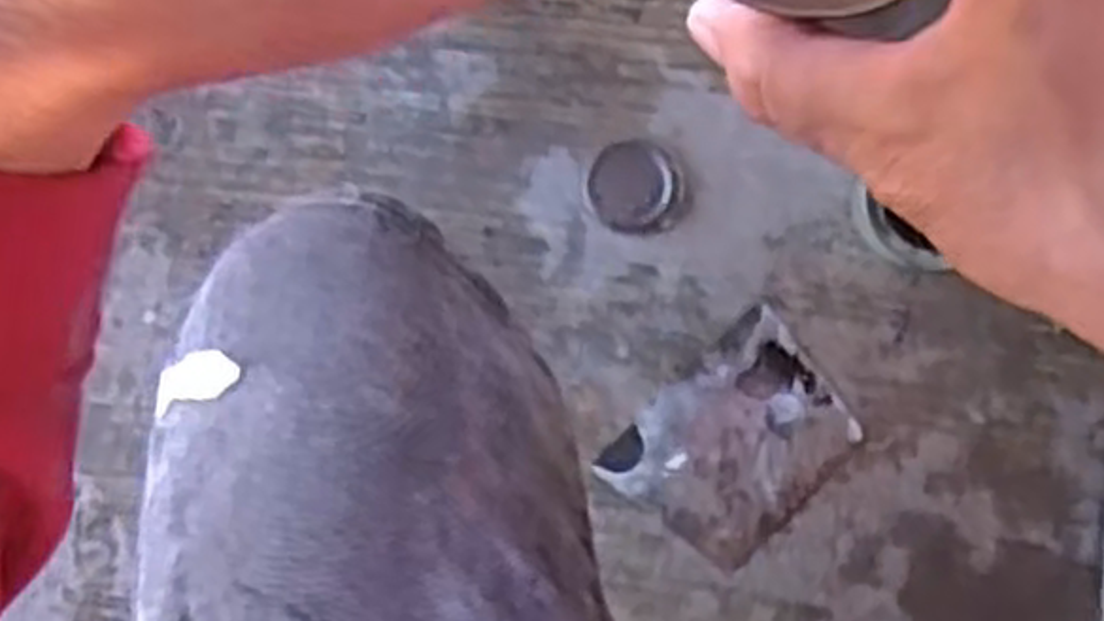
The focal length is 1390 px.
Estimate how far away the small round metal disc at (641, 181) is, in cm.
72.0
